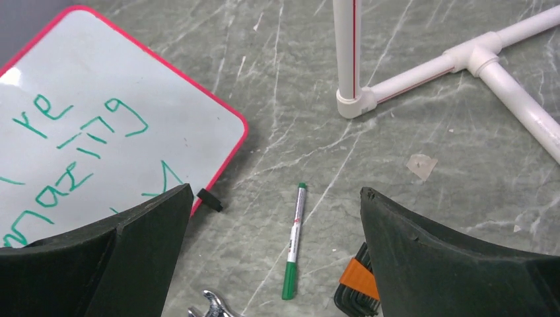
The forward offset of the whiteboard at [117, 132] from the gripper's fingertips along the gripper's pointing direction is 6.8 inches.
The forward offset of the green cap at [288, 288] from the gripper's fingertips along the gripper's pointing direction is 0.6 inches.
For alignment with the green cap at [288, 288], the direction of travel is right.
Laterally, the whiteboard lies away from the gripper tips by 8.1 inches to the left.
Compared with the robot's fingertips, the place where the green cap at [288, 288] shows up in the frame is lower.
